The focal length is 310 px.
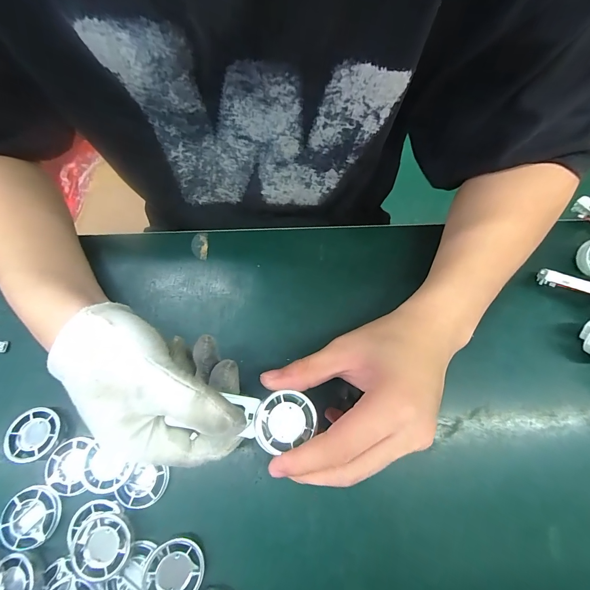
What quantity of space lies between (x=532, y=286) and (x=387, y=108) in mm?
234

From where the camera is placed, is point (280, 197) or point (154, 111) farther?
point (280, 197)

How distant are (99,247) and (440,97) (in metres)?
0.333

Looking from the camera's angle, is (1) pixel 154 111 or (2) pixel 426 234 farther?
(2) pixel 426 234

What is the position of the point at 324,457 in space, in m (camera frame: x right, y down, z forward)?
(0.016, 0.089, 0.168)

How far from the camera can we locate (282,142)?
0.314 metres

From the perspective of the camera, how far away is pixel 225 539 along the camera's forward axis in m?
0.225

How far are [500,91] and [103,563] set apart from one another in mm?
433

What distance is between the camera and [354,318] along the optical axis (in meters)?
0.291

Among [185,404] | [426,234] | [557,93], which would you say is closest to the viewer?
[185,404]

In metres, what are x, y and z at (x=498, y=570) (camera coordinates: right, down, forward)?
(0.150, 0.204, 0.227)

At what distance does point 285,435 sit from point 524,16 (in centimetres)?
29.2

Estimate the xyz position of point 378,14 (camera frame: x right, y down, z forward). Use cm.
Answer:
(5.2, -17.5, 20.3)

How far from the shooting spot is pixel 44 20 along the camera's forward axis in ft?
0.671

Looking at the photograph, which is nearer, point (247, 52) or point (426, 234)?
point (247, 52)

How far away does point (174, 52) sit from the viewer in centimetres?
22.7

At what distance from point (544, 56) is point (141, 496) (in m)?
0.413

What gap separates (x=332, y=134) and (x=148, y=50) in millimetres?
158

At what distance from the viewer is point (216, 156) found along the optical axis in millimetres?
335

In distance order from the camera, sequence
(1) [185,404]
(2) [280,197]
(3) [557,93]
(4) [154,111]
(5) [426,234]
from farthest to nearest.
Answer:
(2) [280,197]
(5) [426,234]
(4) [154,111]
(3) [557,93]
(1) [185,404]

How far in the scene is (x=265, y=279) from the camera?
0.304 metres

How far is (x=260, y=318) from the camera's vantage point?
0.291 metres

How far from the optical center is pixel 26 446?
0.230 m
